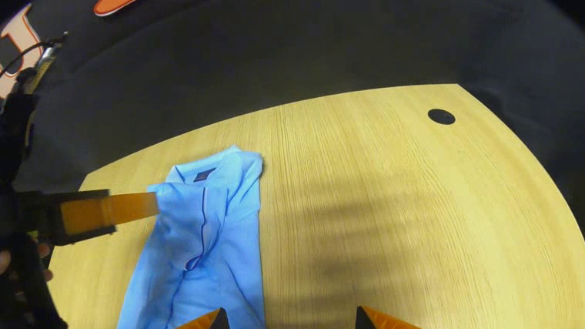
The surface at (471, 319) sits fifteen centimetres from the camera.
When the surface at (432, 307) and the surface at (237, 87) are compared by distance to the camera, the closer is the surface at (432, 307).
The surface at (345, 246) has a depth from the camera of twenty-six centimetres.
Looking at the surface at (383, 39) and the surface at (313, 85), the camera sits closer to the surface at (383, 39).
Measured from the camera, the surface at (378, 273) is twenty-three centimetres away.
